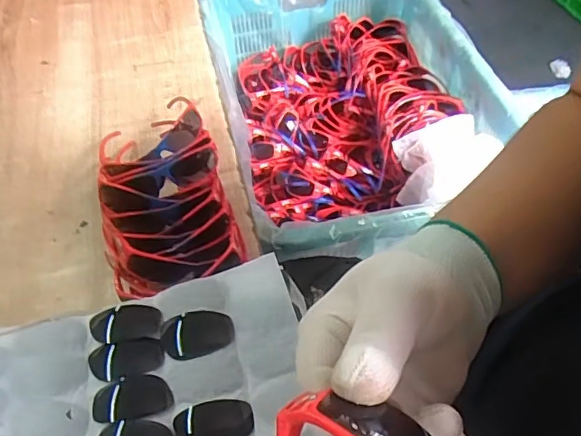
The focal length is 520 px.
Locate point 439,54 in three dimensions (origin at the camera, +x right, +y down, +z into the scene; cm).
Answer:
(28.5, -31.4, 99.4)

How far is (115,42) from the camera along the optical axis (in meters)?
0.891

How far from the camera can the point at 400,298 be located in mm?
227

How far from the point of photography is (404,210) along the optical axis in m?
0.674

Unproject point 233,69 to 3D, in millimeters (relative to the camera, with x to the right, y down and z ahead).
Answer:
(-134, -350, 1221)

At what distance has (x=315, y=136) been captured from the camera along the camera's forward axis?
1002 millimetres

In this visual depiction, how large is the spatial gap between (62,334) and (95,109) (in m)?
0.457

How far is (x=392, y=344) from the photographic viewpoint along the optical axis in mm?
211

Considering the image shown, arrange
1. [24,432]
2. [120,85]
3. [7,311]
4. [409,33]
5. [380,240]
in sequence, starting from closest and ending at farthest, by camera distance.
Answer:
1. [24,432]
2. [7,311]
3. [380,240]
4. [120,85]
5. [409,33]

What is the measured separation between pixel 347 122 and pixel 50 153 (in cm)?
55.1

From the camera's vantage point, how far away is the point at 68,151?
714 millimetres

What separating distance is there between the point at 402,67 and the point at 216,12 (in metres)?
0.398

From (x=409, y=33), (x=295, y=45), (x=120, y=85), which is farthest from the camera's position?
(x=295, y=45)

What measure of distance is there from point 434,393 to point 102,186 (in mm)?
422

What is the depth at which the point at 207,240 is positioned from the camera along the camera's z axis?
540 mm

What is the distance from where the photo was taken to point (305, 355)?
0.758 feet

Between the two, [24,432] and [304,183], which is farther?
[304,183]

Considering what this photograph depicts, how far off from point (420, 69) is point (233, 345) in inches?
32.02

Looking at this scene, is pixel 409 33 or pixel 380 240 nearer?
pixel 380 240

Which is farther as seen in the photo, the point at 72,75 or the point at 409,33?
the point at 409,33

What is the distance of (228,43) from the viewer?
1148 millimetres

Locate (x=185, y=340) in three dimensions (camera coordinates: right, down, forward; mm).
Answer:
(-89, 103, 437)

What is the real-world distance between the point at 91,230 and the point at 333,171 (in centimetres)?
44.5
